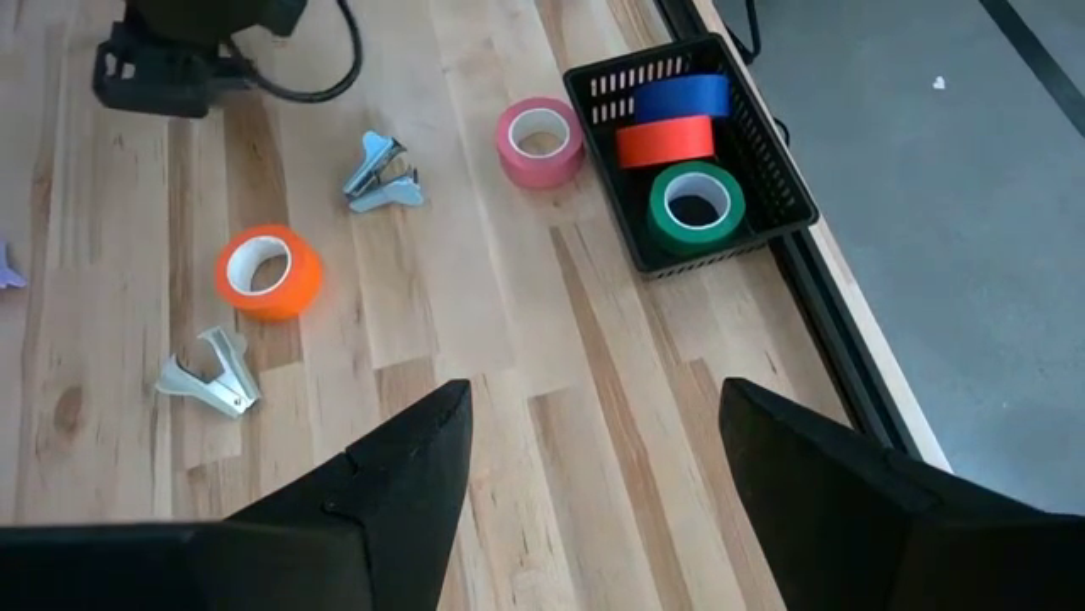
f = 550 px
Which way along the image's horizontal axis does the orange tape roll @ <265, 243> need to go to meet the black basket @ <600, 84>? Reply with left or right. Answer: right
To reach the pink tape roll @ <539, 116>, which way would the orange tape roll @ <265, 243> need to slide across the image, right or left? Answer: right
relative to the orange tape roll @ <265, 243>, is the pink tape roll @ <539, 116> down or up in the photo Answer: up
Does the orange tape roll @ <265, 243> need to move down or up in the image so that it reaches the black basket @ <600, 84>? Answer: up
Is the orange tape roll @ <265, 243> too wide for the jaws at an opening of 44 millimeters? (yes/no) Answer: Yes
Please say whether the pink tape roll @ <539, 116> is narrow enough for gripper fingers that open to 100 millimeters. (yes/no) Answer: Yes
